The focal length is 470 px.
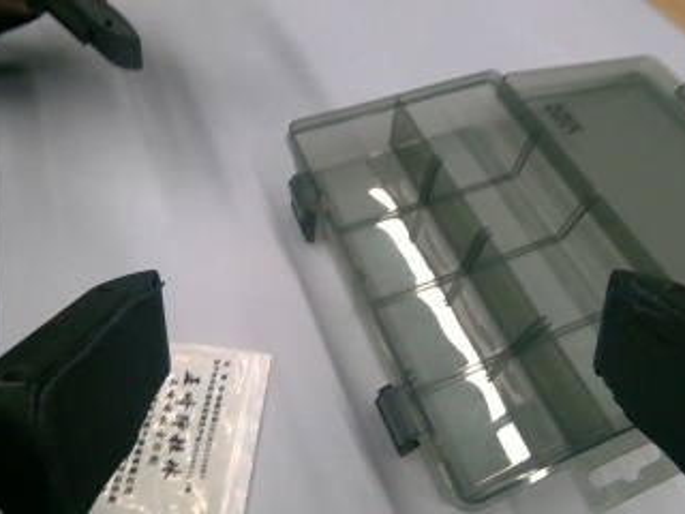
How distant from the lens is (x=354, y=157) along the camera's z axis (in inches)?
11.38

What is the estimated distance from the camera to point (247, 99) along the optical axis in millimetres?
314

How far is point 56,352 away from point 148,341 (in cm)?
2.0

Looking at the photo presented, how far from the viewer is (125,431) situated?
7.4cm

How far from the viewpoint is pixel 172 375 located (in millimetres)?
217

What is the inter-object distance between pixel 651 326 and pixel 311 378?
0.17 metres

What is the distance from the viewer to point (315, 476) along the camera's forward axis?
0.660ft

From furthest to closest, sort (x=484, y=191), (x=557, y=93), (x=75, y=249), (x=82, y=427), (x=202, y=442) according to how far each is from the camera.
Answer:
(x=557, y=93) > (x=484, y=191) > (x=75, y=249) > (x=202, y=442) > (x=82, y=427)

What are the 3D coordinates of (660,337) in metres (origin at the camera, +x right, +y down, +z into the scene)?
(0.047, 0.012, 0.068)

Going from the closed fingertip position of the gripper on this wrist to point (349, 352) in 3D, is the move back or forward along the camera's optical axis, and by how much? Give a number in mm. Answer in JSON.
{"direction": "forward", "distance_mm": 117}

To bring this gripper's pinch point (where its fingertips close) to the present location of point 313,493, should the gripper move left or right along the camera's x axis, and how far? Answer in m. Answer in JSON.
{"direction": "left", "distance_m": 0.020}

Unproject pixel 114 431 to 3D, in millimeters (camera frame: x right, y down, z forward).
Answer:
(-35, 27, 71)

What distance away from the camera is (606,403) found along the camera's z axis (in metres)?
0.18

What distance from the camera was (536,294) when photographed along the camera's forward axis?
0.805 ft

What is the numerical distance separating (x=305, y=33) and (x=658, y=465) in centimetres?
33.7

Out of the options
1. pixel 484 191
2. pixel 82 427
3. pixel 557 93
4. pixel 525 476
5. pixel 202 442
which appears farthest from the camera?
pixel 557 93

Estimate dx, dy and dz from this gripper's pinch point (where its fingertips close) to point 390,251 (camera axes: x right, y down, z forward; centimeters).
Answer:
(1.8, -0.9, 14.5)

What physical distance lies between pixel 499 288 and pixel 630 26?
285 millimetres

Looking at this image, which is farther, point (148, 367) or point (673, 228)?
point (673, 228)

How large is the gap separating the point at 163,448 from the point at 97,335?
157 millimetres

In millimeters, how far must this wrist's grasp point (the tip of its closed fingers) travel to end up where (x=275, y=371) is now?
128

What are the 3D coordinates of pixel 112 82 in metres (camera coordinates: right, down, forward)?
(-0.158, -0.120, 0.318)

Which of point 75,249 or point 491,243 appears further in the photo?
point 75,249

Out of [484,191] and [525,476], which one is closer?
[525,476]

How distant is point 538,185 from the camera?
27.0 cm

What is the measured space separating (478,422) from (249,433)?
0.10 meters

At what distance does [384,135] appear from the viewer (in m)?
0.28
